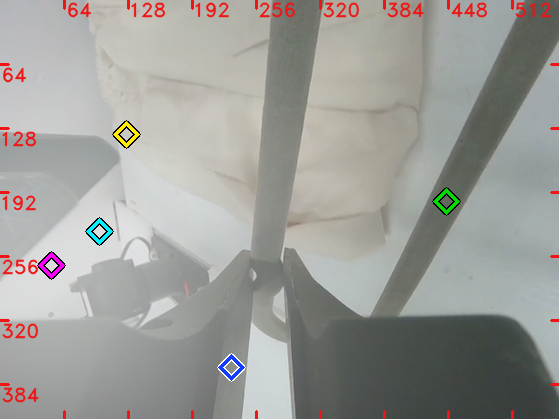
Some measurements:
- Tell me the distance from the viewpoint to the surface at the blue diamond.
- 79 millimeters
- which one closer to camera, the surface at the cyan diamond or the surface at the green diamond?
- the surface at the green diamond
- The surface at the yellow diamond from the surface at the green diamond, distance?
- 459 millimeters
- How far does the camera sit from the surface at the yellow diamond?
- 473 millimeters
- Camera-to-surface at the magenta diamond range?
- 703 millimeters
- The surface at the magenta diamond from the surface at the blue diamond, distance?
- 780 millimeters
